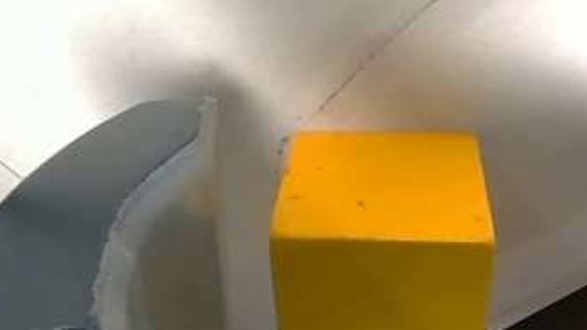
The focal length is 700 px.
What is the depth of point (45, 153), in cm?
18.4
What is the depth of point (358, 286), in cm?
13.2
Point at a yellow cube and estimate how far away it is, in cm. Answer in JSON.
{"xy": [381, 225], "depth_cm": 13.0}
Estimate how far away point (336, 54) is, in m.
0.151
